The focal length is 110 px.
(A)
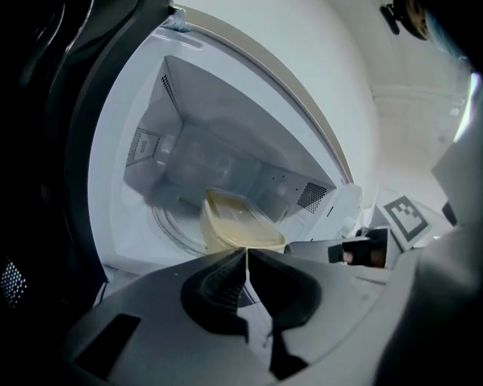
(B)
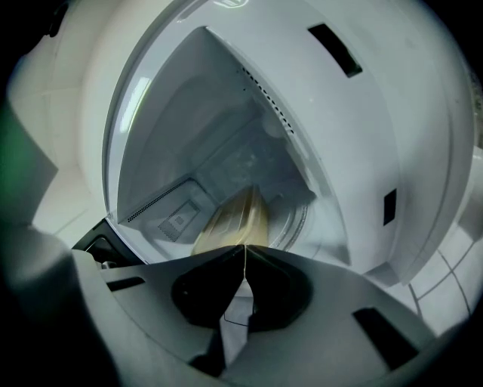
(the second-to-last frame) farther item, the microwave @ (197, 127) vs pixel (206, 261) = microwave @ (197, 127)
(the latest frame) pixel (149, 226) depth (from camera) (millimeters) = 200
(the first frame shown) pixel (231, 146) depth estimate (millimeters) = 338
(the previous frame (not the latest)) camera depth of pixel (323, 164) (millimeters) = 134
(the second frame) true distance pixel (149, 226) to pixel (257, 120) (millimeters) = 352
